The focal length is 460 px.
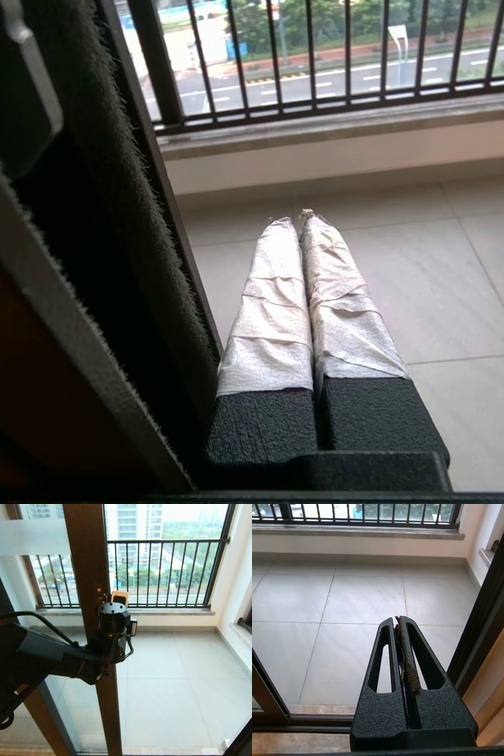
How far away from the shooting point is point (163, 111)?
173.1 centimetres

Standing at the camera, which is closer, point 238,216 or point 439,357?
point 439,357

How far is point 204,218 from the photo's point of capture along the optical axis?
6.018 feet

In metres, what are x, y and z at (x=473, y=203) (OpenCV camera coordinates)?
(0.835, -0.181, 1.702)

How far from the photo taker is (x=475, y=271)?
4.790 feet

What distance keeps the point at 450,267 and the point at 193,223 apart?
95.0 cm

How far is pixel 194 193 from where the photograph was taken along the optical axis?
1.864 meters

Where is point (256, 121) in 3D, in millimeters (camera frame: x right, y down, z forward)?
(20, -491, 1731)

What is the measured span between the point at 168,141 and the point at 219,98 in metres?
0.251

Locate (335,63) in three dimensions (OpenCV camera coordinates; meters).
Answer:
(0.298, -0.675, 1.638)

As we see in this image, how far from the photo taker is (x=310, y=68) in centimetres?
164.5

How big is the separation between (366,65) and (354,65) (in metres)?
0.043

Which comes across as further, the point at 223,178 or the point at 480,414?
the point at 223,178

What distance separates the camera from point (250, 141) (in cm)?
168.9

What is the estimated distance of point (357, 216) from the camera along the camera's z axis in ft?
5.658

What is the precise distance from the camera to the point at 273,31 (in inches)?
61.08

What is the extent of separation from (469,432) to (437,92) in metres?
1.199

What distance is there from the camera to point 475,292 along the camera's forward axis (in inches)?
55.10

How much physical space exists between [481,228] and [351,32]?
0.822m

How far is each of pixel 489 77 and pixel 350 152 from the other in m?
0.569

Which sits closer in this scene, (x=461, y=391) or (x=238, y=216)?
(x=461, y=391)
